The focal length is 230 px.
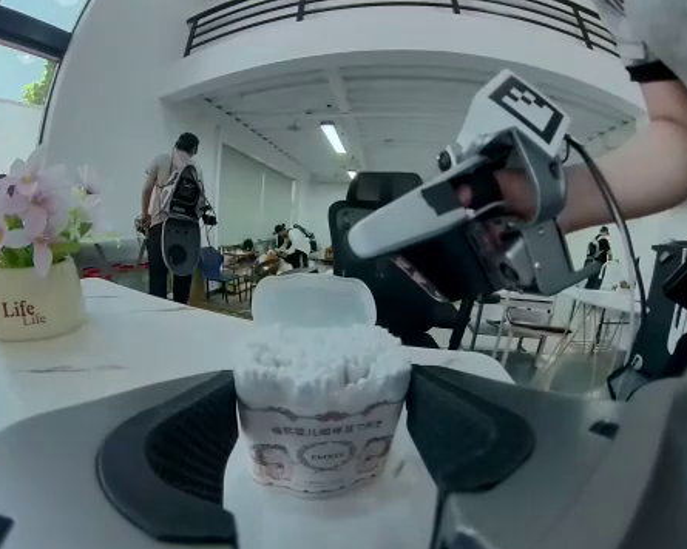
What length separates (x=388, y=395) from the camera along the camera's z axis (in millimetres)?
74

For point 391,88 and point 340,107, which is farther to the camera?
point 340,107

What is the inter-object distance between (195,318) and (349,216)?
2.856ft

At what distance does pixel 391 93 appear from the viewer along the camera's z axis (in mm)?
2308

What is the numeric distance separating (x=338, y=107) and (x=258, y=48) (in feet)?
4.220

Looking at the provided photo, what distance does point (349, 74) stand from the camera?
201.2cm

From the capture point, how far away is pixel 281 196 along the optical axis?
499.7 cm

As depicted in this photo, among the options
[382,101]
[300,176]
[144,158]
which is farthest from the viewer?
[300,176]

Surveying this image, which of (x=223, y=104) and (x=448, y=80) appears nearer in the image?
(x=448, y=80)

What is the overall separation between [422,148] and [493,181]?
15.005 feet

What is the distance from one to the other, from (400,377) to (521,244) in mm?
123

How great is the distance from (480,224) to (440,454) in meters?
0.136

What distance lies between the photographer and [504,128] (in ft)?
0.391

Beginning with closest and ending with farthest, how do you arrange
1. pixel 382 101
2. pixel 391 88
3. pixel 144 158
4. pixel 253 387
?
pixel 253 387 < pixel 144 158 < pixel 391 88 < pixel 382 101

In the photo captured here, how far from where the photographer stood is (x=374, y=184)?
3.369 feet

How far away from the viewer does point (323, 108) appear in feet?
8.998

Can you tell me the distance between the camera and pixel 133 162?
1.655 metres

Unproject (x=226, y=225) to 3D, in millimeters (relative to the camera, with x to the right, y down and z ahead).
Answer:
(-1921, -792, 3468)

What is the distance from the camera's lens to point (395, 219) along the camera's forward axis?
0.137 meters

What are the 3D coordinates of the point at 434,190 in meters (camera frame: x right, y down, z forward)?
(0.054, -0.049, 0.128)

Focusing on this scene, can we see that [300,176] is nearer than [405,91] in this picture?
No

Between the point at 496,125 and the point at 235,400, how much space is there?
20.9 cm

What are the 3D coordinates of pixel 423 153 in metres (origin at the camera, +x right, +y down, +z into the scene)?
(1.576, -2.305, 4.040)
